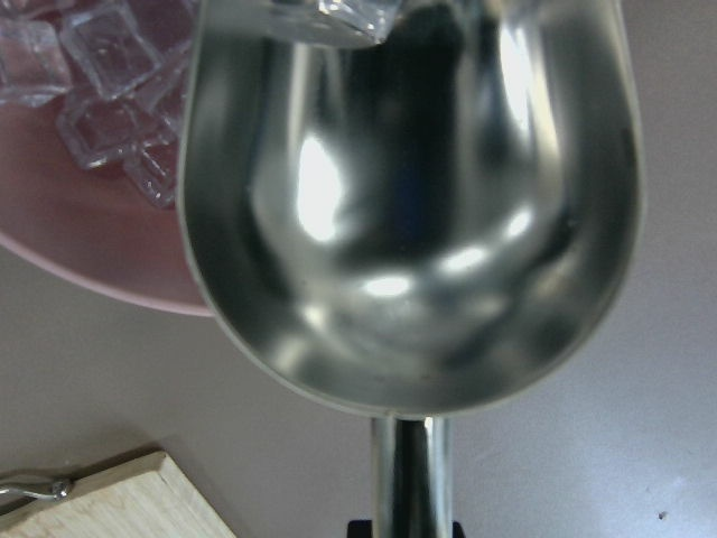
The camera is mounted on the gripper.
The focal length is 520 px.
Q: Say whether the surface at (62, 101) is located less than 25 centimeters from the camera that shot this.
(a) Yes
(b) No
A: (a) Yes
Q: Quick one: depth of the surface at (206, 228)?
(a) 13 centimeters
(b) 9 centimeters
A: (a) 13 centimeters
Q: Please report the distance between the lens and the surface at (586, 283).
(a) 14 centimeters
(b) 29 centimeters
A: (a) 14 centimeters
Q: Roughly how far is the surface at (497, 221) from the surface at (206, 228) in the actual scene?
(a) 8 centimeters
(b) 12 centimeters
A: (a) 8 centimeters
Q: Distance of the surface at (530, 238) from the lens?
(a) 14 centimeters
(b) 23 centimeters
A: (a) 14 centimeters
